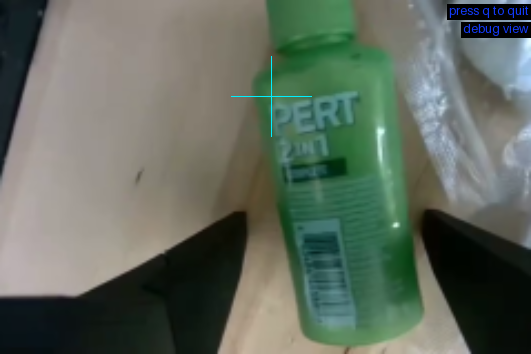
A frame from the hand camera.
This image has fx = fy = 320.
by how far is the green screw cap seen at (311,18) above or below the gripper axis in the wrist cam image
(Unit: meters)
up: 0.063 m

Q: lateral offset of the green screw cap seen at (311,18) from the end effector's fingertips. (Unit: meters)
left: 0.010 m

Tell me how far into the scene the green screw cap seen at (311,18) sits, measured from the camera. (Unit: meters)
0.076 m

